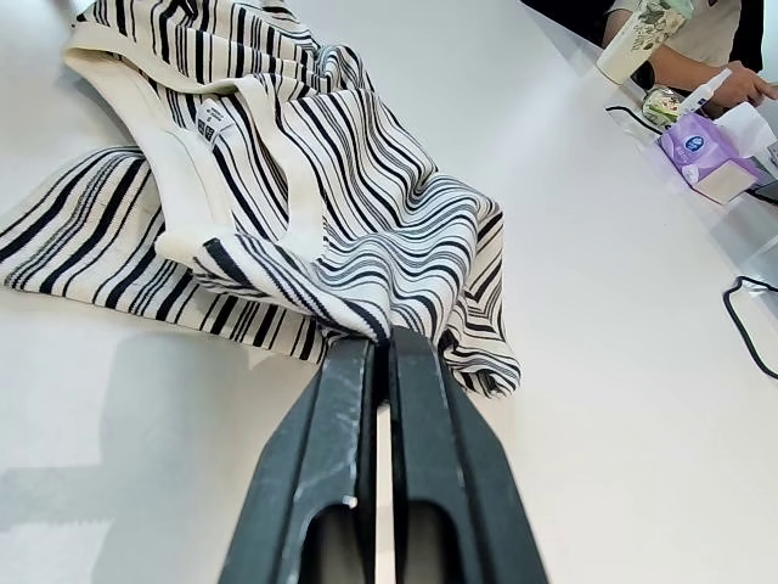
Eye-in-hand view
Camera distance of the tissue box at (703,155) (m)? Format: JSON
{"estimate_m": 0.557}
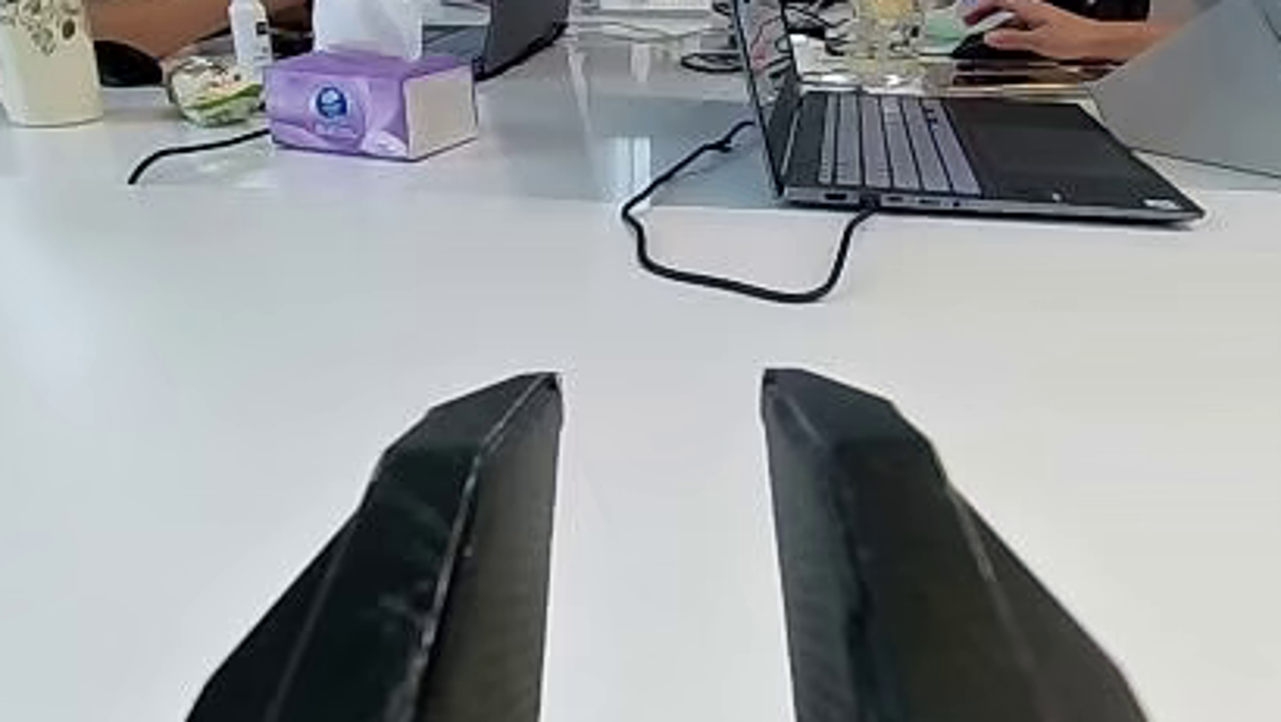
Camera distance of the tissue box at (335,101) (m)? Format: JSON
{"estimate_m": 0.674}
